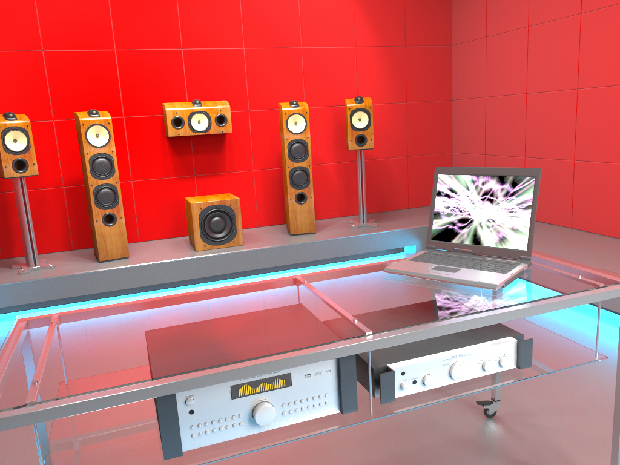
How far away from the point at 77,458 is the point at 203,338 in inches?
14.1

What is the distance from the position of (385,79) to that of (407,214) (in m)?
1.24

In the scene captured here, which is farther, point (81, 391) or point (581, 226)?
point (581, 226)

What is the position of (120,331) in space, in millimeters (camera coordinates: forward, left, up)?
(1262, 445, -233)

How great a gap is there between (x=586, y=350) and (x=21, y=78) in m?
4.01

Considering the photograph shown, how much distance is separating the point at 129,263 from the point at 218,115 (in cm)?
133

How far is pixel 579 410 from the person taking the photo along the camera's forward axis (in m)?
2.07

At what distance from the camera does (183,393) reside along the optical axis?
109cm

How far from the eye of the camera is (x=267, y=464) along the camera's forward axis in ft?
6.07

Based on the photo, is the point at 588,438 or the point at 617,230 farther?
the point at 617,230

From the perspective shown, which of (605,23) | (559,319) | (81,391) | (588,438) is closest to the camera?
(81,391)

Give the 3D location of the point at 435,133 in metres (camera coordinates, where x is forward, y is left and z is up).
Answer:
(5.15, -1.21, 0.95)

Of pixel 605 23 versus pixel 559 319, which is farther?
pixel 605 23

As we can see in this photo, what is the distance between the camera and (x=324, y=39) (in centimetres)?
462

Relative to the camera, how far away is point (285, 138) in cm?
412

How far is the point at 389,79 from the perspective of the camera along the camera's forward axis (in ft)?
16.0

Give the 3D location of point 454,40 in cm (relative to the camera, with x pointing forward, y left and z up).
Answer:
(501, -135, 179)

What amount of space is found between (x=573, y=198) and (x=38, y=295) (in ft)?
12.3

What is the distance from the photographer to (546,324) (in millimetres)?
2885

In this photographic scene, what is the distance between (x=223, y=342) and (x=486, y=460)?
114cm

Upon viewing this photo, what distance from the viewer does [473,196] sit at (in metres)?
1.69

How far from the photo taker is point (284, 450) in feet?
6.29

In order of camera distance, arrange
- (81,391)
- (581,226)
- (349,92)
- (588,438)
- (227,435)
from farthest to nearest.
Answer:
1. (349,92)
2. (581,226)
3. (588,438)
4. (227,435)
5. (81,391)
